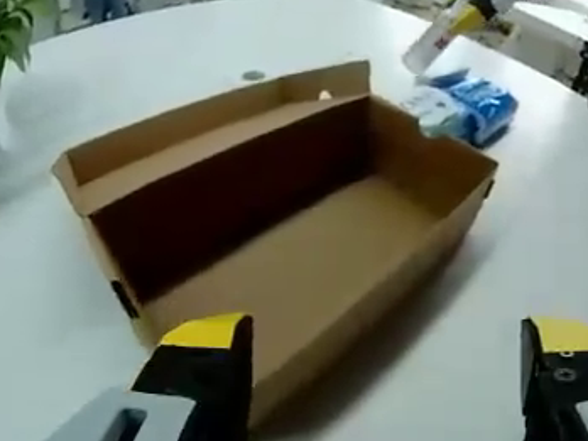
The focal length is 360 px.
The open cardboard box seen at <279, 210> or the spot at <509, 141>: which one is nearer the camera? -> open cardboard box seen at <279, 210>
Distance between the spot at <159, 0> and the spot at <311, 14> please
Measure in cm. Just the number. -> 241.8
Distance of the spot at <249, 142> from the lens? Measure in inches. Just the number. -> 11.0
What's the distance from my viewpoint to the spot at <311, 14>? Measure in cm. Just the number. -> 86.8
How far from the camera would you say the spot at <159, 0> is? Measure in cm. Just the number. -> 250.9
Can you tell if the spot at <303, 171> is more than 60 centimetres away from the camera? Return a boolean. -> False
